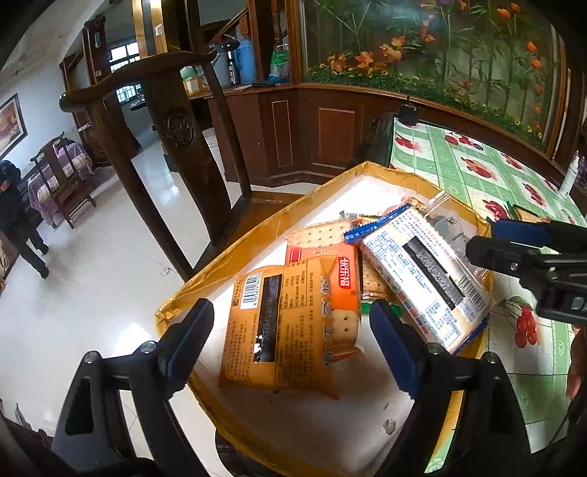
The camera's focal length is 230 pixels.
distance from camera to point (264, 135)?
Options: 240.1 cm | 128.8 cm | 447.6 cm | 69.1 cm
128.8 cm
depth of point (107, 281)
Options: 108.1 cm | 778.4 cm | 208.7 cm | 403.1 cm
108.1 cm
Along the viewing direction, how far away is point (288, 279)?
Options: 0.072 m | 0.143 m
0.143 m
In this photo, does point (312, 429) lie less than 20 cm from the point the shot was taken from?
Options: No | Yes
Yes
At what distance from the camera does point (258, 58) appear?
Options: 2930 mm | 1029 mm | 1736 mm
1029 mm
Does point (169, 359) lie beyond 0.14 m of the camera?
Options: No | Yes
No
